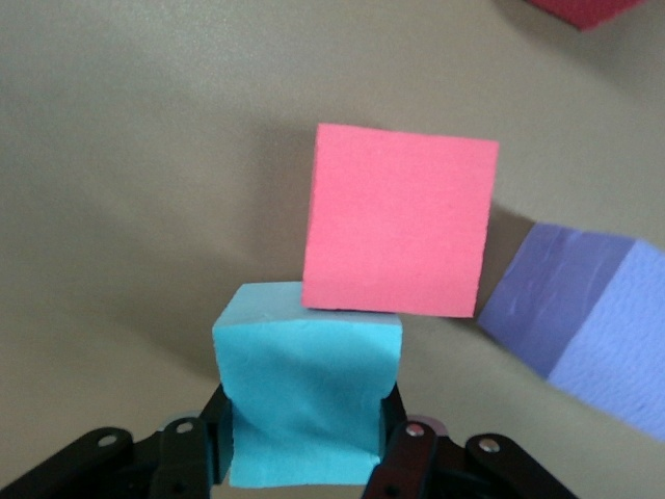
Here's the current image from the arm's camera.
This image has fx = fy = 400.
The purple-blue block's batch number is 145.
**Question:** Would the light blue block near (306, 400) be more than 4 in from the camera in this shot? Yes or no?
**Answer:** yes

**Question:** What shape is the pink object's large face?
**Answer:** Square

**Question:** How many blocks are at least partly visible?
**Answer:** Four

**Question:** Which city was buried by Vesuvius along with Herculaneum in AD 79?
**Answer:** Pompeii

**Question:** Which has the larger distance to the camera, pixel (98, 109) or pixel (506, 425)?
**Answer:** pixel (506, 425)

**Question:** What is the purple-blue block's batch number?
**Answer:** 145

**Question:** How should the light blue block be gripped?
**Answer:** Squeeze it gently from opposite sides, as it looks soft and could deform.

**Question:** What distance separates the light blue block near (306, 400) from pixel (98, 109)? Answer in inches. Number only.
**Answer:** 5.9

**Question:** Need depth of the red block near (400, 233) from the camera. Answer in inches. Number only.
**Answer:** 5.1

